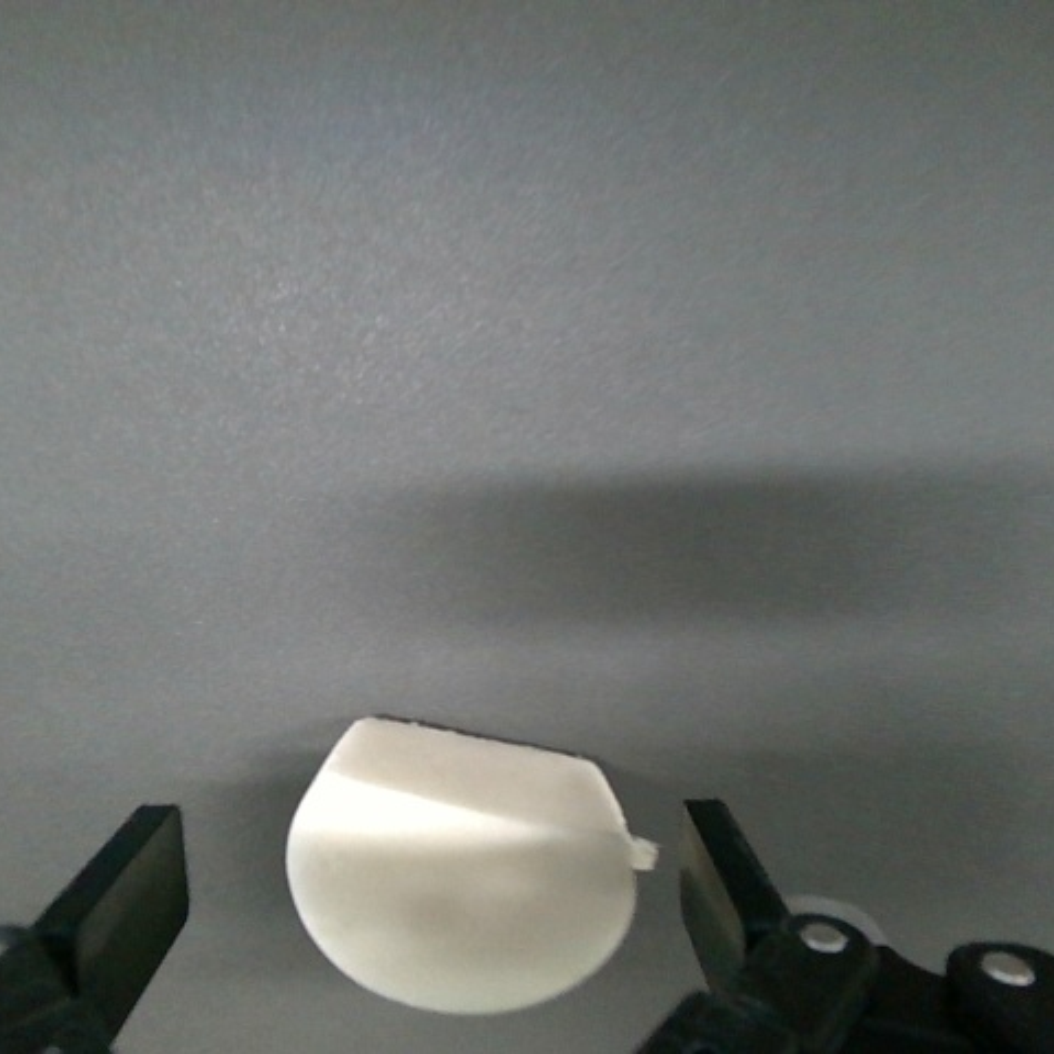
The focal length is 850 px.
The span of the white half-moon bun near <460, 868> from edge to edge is 6.5 cm.
